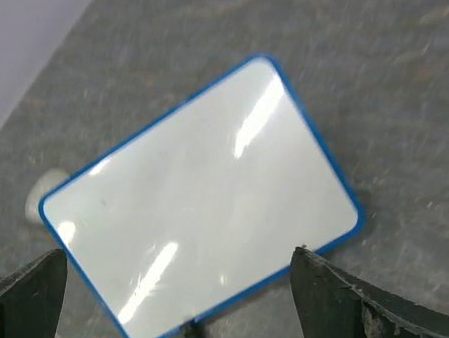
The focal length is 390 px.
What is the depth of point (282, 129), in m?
0.39
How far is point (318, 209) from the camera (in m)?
0.41
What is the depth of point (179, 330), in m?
0.45
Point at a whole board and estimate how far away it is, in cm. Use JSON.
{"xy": [206, 190], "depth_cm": 41.3}
